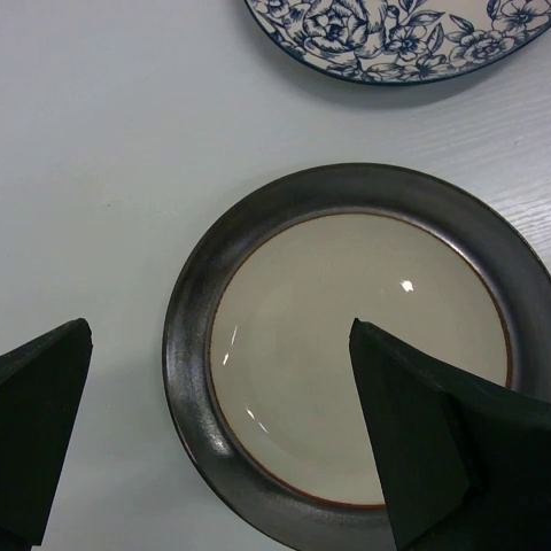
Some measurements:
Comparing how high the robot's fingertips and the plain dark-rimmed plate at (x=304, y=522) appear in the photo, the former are higher.
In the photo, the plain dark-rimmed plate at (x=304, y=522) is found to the right of the gripper.
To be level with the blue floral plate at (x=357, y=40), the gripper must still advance 21 centimetres.
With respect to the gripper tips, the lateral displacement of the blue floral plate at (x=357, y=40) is 8 centimetres right.
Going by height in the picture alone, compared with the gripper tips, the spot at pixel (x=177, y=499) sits lower.
